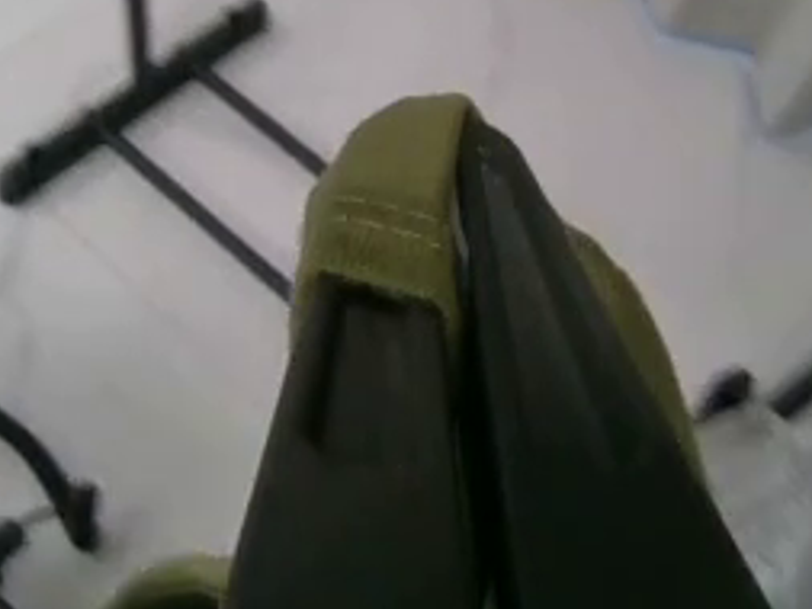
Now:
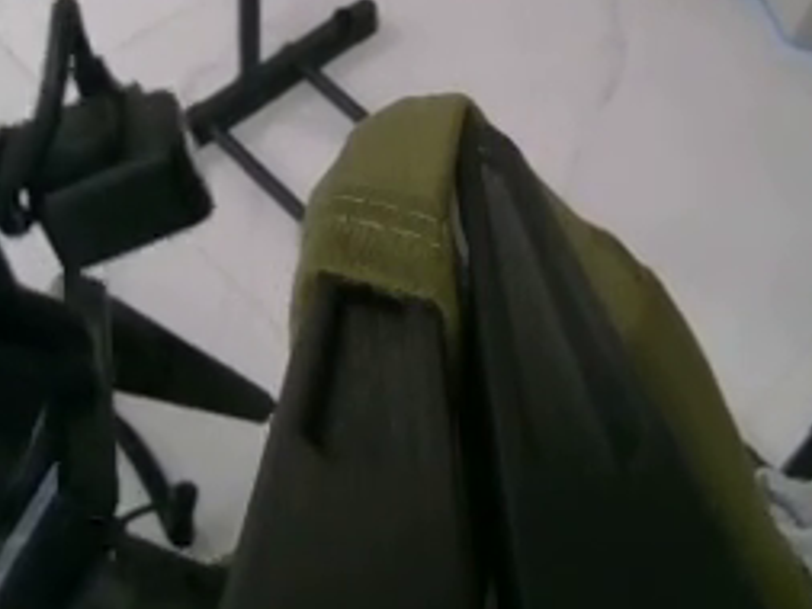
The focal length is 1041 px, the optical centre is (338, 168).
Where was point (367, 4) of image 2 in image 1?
[255, 2]
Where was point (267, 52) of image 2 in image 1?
[159, 53]
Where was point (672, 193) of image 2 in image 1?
[560, 179]
